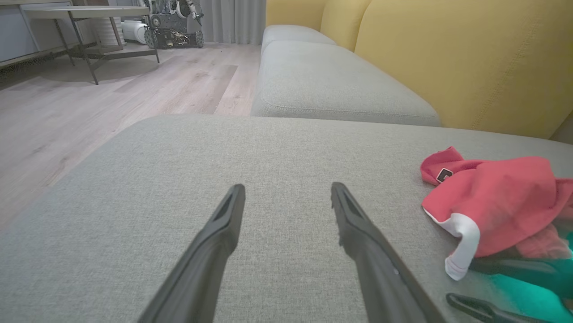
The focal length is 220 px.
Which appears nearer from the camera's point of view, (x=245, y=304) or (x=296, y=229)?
(x=245, y=304)

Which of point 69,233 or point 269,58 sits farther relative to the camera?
point 269,58

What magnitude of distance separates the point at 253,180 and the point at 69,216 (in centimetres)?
19.6

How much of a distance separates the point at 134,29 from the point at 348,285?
3715mm

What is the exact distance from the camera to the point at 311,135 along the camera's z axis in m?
0.367

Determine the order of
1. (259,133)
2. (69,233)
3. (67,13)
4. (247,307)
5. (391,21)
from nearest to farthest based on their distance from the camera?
1. (247,307)
2. (69,233)
3. (259,133)
4. (391,21)
5. (67,13)

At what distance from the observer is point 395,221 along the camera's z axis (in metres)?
0.229

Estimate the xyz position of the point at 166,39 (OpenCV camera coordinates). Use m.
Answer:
(-1.502, -1.637, 2.658)

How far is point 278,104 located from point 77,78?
1.969m

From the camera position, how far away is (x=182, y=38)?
2.728 meters

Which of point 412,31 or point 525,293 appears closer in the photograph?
point 525,293

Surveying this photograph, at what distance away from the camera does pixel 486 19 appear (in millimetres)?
549

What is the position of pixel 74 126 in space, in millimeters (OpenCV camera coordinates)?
(-1069, -223, 1055)

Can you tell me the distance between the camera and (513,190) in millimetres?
184

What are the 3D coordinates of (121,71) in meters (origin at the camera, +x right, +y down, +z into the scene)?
(-1.417, -0.854, 1.811)

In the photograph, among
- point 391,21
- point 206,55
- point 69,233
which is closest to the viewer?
point 69,233

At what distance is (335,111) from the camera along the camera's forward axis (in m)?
0.592

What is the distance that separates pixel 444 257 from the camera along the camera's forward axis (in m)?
0.201

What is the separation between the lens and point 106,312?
0.153 metres

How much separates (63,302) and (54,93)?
1943 mm

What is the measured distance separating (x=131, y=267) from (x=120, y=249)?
2.4 cm

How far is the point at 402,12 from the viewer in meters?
0.934

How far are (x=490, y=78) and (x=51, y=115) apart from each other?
6.294 ft
